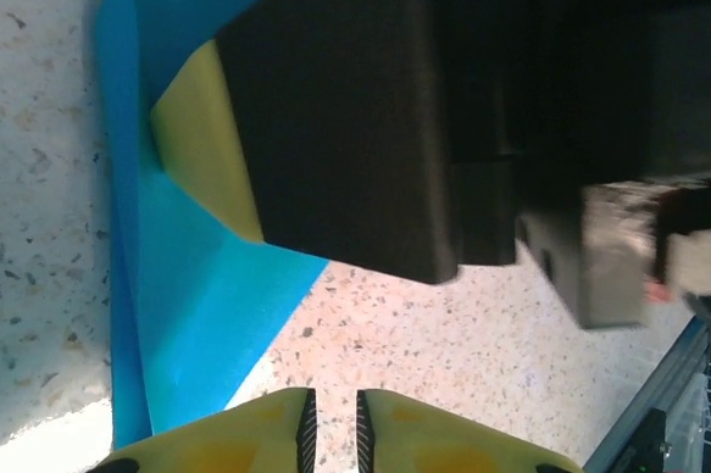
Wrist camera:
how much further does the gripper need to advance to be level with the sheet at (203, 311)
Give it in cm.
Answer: 3.4 cm
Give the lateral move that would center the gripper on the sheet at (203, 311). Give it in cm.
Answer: Left: 3.5 cm
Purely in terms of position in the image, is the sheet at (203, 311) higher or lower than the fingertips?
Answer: Higher
